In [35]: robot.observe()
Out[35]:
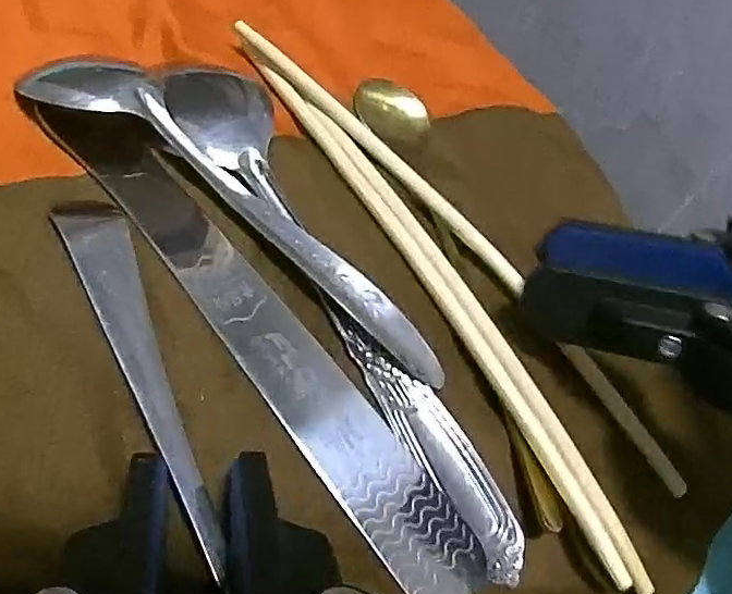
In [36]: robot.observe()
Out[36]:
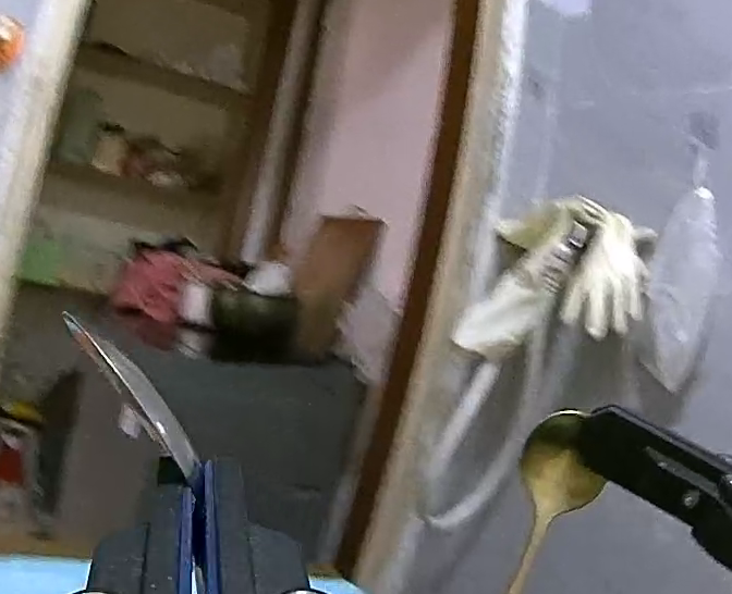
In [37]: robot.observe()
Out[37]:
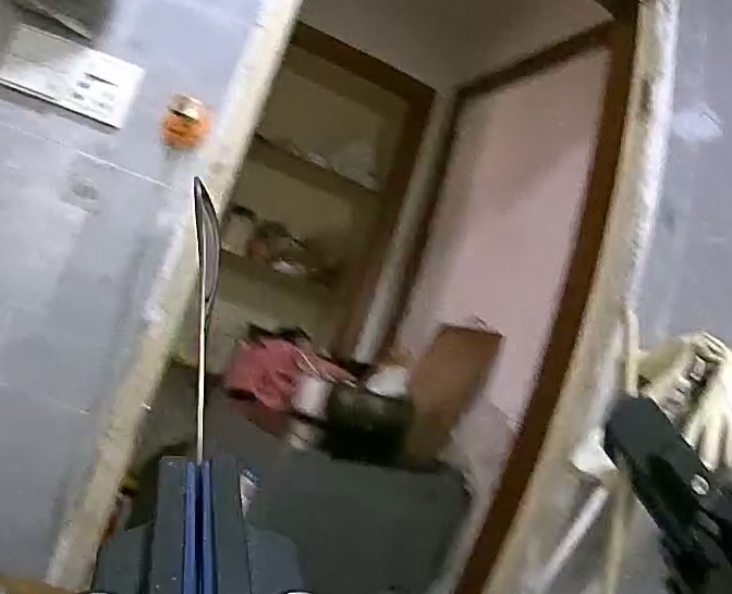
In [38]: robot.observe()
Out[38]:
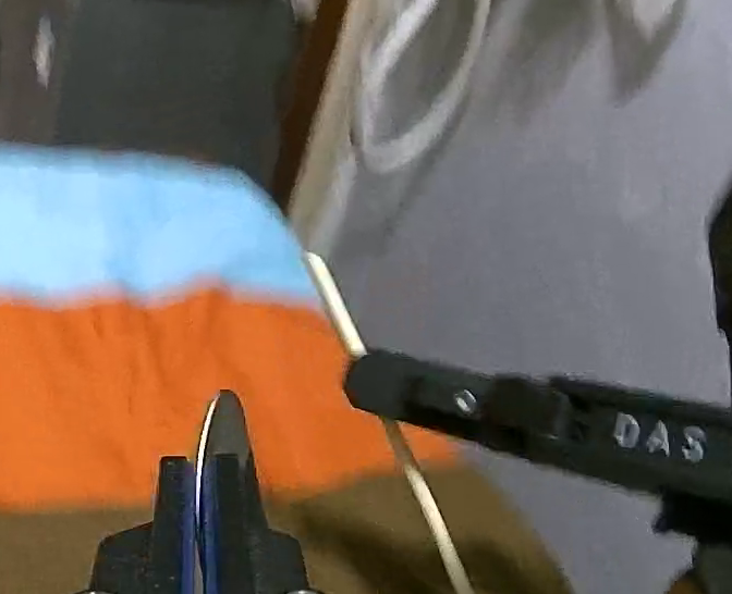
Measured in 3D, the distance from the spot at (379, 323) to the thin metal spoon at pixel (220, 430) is 993 mm.
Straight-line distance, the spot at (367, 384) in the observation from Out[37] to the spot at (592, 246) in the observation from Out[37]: 606 mm.
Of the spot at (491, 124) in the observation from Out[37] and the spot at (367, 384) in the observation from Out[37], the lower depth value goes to the spot at (367, 384) in the observation from Out[37].
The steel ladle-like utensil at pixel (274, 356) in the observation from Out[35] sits 141 mm from the camera.
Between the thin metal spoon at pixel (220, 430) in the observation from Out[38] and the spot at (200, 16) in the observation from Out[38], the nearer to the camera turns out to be the thin metal spoon at pixel (220, 430) in the observation from Out[38].
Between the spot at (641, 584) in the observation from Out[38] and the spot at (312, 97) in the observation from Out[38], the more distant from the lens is the spot at (312, 97) in the observation from Out[38].
